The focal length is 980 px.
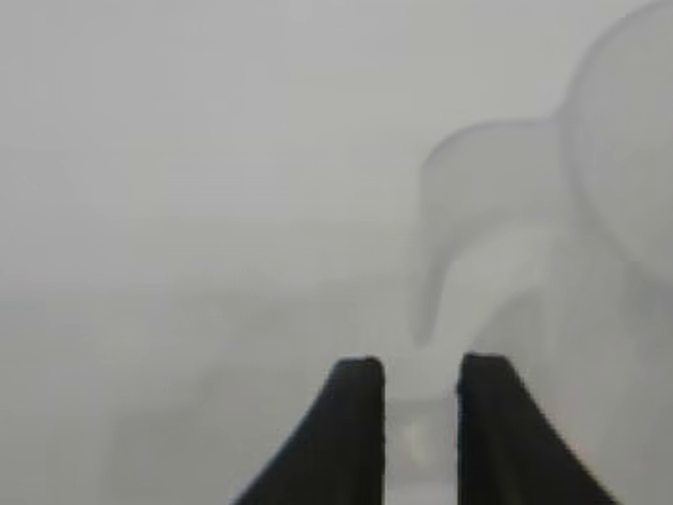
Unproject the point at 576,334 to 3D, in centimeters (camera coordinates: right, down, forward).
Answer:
(4.6, 1.6, 18.5)

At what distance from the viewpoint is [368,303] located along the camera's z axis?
191 millimetres

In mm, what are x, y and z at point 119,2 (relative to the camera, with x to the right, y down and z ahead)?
(-55, -64, 255)

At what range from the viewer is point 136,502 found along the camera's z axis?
166 millimetres

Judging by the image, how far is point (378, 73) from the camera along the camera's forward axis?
0.235m

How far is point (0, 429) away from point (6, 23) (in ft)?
0.381

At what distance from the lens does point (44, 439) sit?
0.174 m

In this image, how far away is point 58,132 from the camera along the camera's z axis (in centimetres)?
22.3

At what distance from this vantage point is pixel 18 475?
170 millimetres

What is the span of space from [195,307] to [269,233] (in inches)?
0.90

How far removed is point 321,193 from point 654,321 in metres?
0.073

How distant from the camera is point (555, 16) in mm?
248

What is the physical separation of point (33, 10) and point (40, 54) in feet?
0.061

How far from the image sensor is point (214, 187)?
21.2 cm

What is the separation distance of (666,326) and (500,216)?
0.041 m

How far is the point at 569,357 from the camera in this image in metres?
0.182

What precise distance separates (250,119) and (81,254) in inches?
1.97

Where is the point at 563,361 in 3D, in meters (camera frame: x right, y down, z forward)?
(0.042, 0.020, 0.181)
